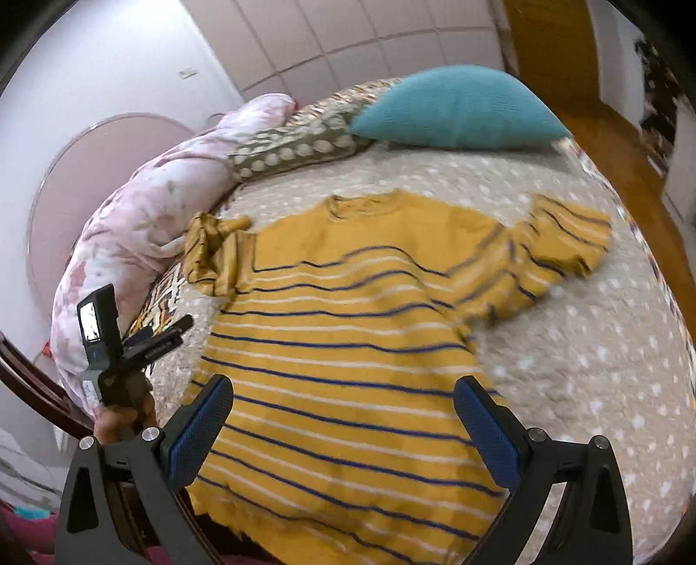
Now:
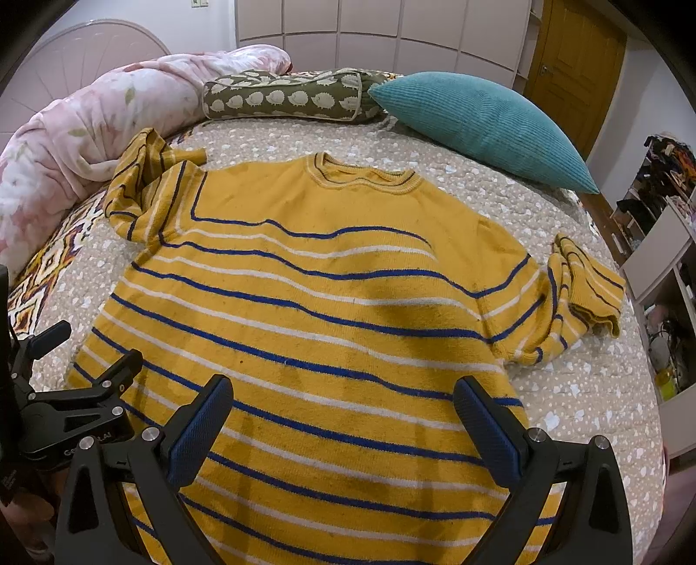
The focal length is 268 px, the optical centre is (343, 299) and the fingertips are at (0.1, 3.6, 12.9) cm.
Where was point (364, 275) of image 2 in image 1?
[364, 282]
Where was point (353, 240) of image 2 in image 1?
[357, 260]
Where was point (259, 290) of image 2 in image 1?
[302, 307]
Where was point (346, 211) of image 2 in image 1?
[353, 238]
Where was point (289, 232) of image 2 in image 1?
[316, 265]
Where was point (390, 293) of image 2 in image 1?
[380, 290]
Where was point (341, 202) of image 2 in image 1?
[348, 232]
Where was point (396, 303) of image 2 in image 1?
[383, 295]
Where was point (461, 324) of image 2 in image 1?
[429, 299]
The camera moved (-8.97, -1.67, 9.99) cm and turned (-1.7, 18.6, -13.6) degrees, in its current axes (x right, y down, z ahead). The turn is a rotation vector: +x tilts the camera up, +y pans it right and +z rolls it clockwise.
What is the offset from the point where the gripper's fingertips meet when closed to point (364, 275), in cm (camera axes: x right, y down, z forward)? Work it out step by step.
Match in image 1: (364, 282)
Lens distortion: small
Corrected for the turn = (364, 282) rotated by (1.7, -18.6, 13.6) degrees = (281, 268)
Shift in x = 281 - 364 = -83 px
Pixels from centre = 281 - 343 = -62 px
Depth = (focal length × move right - pixels from centre × move ahead) / shift = (268 × (-8.97) - (-62) × 9.99) / (-83) = (-2403.96 - (-619.38)) / (-83) = -1784.58 / (-83) = 21.5 cm
Right of the camera = (x - centre x) × depth / focal length = (364 - 343) × 21.5 / 268 = 1.7 cm
Down from the camera = (y - centre y) × depth / focal length = (275 - 299) × 21.5 / 268 = -1.9 cm
From the fingertips = (right, down, depth) - fingertips = (1.7, -1.9, 21.5) - (0.1, 3.6, 12.9) = (1.6, -5.5, 8.6) cm
Between the fingers? no
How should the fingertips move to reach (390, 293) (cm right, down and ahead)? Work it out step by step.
Match in image 1: (380, 290)
Lens distortion: small
Corrected for the turn = (380, 290) rotated by (1.7, -18.6, 13.6) degrees = (295, 281)
Shift in x = 295 - 390 = -95 px
Pixels from centre = 295 - 343 = -48 px
Depth = (focal length × move right - pixels from centre × move ahead) / shift = (268 × (-8.97) - (-48) × 9.99) / (-95) = (-2403.96 - (-479.52)) / (-95) = -1924.44 / (-95) = 20.3 cm
Right of the camera = (x - centre x) × depth / focal length = (390 - 343) × 20.3 / 268 = 3.6 cm
Down from the camera = (y - centre y) × depth / focal length = (293 - 299) × 20.3 / 268 = -0.5 cm
From the fingertips = (right, down, depth) - fingertips = (3.6, -0.5, 20.3) - (0.1, 3.6, 12.9) = (3.5, -4.1, 7.4) cm
Between the fingers? no
